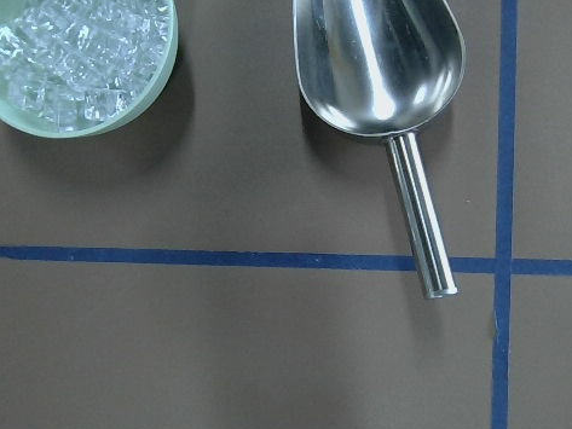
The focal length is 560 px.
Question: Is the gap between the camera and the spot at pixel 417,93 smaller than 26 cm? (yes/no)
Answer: no

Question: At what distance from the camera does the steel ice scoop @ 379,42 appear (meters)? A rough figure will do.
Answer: 0.34 m

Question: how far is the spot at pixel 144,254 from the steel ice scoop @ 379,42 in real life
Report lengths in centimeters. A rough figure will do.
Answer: 21 cm

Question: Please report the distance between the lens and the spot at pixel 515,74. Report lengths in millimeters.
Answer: 353 mm

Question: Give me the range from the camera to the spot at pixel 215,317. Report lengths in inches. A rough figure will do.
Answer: 15 in

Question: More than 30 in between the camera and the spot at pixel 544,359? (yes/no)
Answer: no

